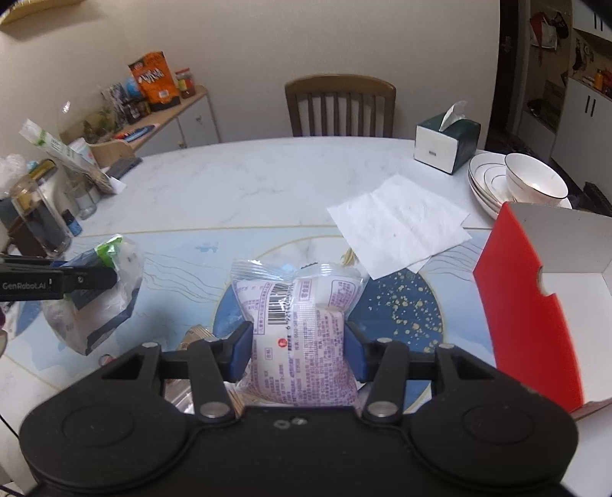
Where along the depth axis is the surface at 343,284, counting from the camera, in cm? Somewhere near 14.2 cm.
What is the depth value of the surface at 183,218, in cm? Looks like 44.4 cm.
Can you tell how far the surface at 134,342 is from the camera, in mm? Maybe 290 mm.
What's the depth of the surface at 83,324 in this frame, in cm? Close to 18.0 cm.
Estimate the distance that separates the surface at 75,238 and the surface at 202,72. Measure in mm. About 960 mm.
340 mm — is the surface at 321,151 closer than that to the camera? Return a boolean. False
